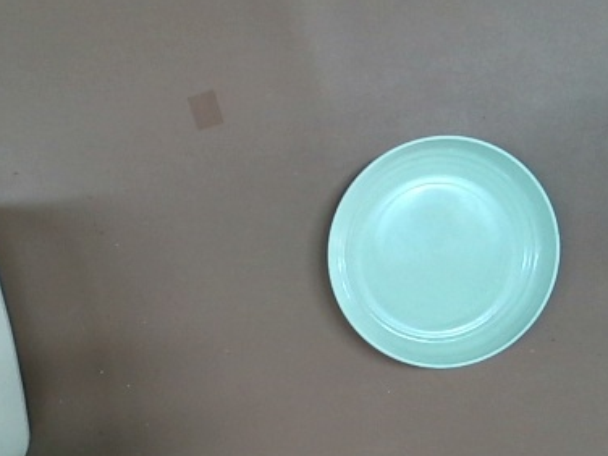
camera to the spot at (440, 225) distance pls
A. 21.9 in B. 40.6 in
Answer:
A.
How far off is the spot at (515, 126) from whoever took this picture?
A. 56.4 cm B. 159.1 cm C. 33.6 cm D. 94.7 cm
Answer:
A.
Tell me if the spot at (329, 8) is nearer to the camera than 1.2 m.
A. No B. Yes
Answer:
B.
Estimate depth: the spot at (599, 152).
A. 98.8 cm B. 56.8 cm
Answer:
B.
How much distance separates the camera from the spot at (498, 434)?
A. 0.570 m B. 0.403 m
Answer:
A.
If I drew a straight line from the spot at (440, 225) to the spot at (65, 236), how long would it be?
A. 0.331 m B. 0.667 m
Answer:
A.
